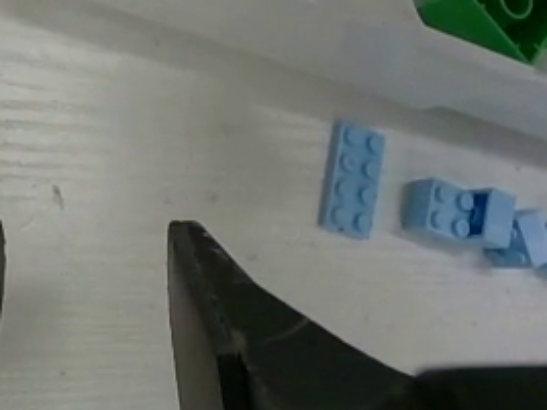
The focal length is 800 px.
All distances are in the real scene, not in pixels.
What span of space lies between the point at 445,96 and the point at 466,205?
33 millimetres

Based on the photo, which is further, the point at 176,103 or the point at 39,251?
the point at 176,103

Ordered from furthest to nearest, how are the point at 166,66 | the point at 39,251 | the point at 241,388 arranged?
the point at 166,66, the point at 39,251, the point at 241,388

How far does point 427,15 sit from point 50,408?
0.510 feet

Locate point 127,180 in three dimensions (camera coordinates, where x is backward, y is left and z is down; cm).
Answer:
(-20.5, 3.8, -0.6)

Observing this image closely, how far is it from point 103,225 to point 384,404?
16.4 centimetres

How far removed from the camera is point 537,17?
0.828 ft

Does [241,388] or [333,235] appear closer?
[241,388]

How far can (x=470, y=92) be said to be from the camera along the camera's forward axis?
234mm

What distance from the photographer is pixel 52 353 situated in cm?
19.1

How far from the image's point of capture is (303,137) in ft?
0.77

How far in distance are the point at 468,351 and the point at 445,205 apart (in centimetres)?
4.7

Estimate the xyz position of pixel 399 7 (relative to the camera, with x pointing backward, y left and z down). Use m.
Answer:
(-0.206, -0.031, -0.050)

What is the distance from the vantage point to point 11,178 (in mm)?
189

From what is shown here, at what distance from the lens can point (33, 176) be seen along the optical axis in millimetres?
192

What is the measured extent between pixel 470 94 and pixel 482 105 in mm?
14

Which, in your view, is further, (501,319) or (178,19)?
(501,319)

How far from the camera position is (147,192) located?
208 mm

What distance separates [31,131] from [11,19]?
0.03m

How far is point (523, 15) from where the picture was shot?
0.24 m

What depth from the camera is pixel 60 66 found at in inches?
7.77

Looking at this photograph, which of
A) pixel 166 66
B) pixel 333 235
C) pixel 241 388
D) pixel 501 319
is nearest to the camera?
pixel 241 388

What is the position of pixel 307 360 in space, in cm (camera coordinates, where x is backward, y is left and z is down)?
(-8.6, -0.3, 1.6)
